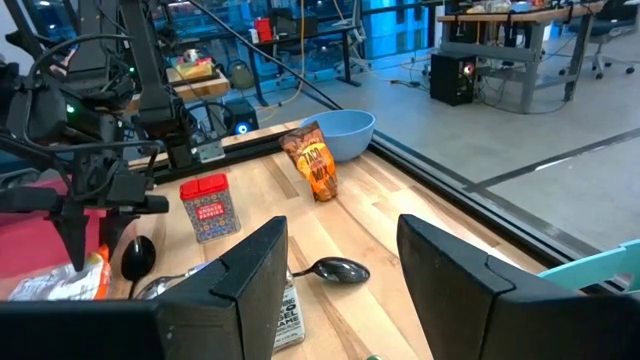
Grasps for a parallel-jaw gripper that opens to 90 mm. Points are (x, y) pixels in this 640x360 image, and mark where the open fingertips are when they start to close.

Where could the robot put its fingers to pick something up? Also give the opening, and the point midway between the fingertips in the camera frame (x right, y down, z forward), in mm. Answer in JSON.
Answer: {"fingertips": [[323, 298], [348, 254]], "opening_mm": 73, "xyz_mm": [21, 114, 379]}

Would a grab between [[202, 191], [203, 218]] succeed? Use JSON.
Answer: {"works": true}

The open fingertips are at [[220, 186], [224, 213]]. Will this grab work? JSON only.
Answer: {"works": true}

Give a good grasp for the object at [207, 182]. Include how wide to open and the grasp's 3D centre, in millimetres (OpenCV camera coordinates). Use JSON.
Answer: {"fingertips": [[179, 211], [237, 192]], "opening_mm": 84, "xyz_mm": [-158, 36, 471]}

